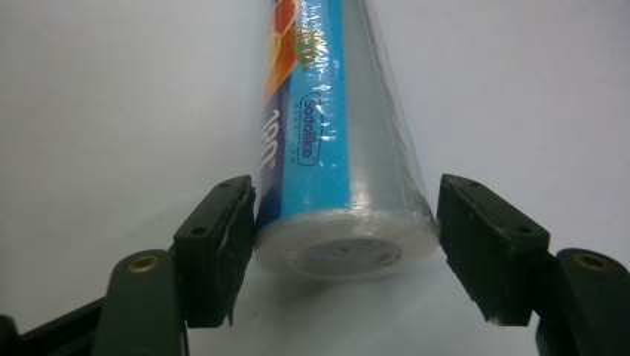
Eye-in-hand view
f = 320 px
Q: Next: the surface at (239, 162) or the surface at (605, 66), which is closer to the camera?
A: It looks like the surface at (239, 162) is nearer.
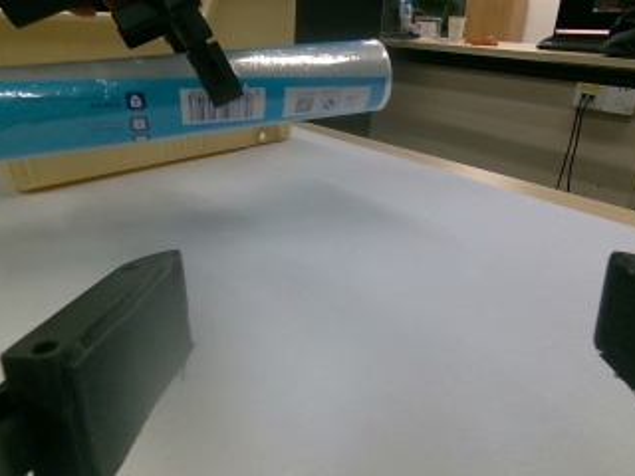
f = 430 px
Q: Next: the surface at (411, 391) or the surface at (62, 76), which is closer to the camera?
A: It looks like the surface at (411, 391) is nearer.
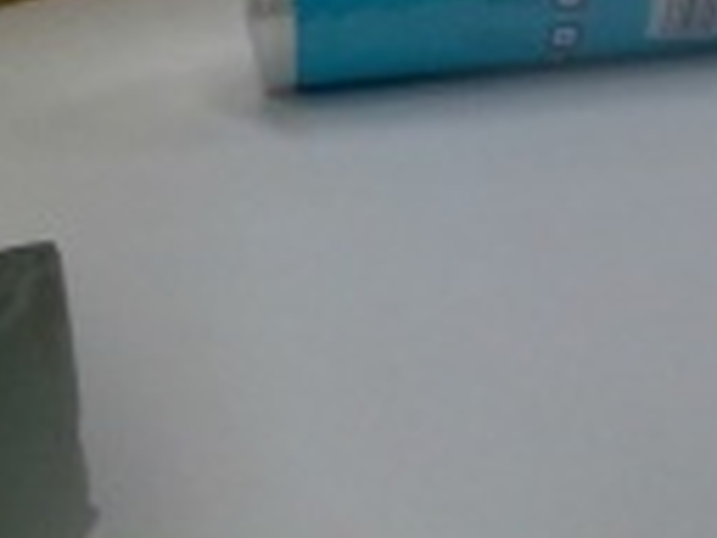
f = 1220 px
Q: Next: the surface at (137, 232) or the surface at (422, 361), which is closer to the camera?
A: It looks like the surface at (422, 361) is nearer.
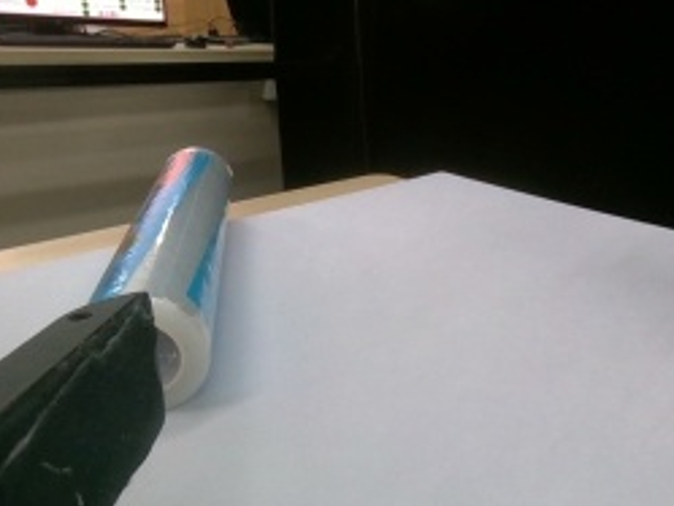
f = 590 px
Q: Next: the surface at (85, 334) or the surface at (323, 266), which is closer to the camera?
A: It looks like the surface at (85, 334) is nearer.
